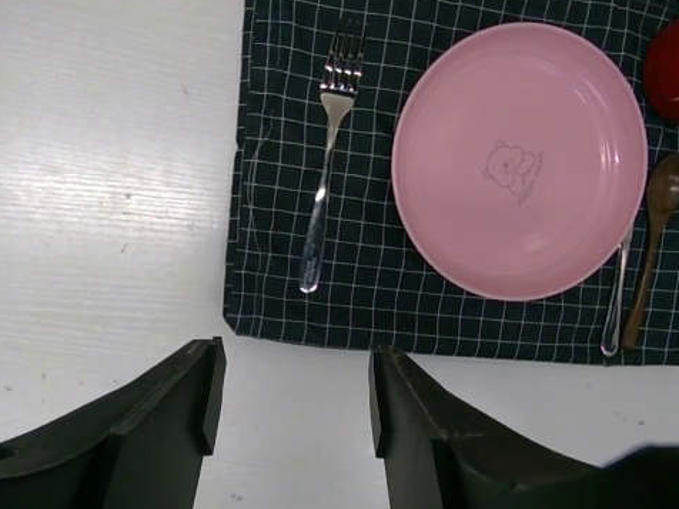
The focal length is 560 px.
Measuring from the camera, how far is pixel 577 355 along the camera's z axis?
0.458 meters

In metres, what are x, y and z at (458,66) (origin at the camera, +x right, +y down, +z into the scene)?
(0.085, -0.135, 0.416)

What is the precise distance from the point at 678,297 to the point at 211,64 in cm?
41.3

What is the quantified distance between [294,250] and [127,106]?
0.154m

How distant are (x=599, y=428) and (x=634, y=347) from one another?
0.253 feet

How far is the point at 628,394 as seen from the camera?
0.484m

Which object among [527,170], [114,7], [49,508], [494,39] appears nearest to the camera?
[49,508]

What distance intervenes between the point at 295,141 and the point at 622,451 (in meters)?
0.386

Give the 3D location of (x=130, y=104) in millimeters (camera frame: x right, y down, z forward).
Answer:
(-146, -104, 391)

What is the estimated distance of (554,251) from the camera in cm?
44.7

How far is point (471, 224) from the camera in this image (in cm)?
43.7

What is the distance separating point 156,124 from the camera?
39.6 centimetres

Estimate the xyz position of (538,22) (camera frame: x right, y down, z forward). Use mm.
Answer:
(146, -171, 429)

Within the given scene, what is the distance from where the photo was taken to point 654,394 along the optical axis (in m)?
0.489

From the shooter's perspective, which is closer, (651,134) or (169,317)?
(169,317)

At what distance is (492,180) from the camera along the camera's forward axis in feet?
1.438

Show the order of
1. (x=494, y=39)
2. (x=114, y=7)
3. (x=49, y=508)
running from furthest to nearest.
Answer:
(x=494, y=39) → (x=114, y=7) → (x=49, y=508)

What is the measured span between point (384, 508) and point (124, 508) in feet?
1.361

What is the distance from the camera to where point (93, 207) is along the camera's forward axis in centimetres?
39.2

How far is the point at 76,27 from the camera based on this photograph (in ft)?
1.250

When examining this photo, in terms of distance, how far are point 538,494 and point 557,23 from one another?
1.496 feet

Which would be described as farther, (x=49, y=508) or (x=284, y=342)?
(x=284, y=342)
